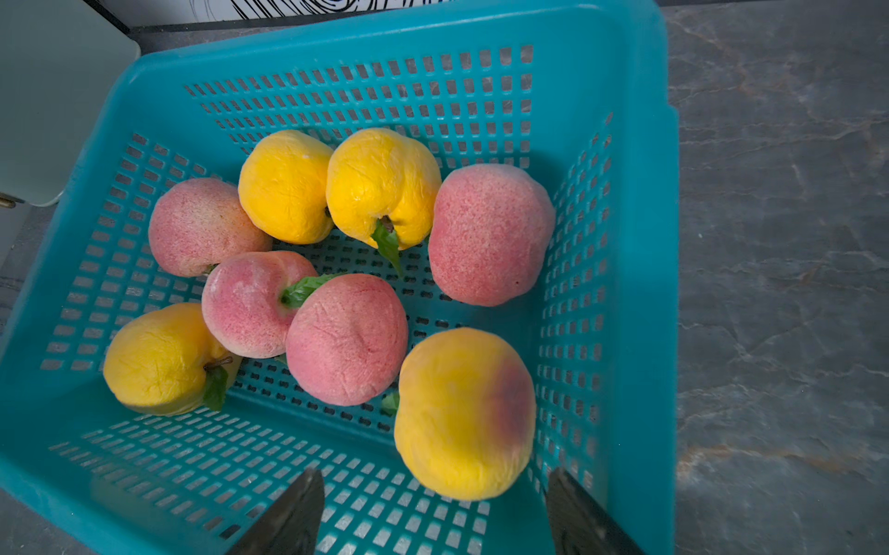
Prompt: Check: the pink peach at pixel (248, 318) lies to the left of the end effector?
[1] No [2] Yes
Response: 2

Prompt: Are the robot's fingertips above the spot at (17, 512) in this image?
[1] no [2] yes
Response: 2

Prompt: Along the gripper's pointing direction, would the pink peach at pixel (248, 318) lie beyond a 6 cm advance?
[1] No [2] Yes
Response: 2

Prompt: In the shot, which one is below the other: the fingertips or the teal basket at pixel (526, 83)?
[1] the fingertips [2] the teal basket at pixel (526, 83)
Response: 1

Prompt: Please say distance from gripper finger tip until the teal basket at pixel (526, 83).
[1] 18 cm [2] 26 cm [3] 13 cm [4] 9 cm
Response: 1

